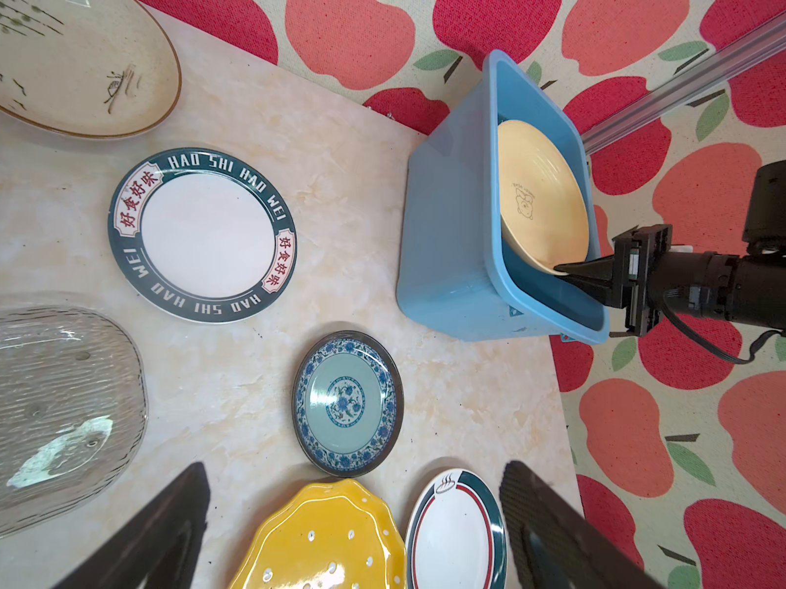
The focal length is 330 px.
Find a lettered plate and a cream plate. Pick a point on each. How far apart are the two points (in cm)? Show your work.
Lettered plate: pixel (202, 226), depth ≈ 35.3 cm
Cream plate: pixel (74, 64), depth ≈ 32.5 cm
Gap in the image plane ≈ 18.4 cm
Depth gap = 35.3 − 32.5 = 2.8 cm
Distance = √(gap in the image plane² + depth gap²) = √(18.4² + 2.8²) = 18.6 cm
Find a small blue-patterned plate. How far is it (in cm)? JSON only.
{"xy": [349, 389], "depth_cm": 40.0}
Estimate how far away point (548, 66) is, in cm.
53.9
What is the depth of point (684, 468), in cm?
53.9
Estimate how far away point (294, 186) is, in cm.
43.3
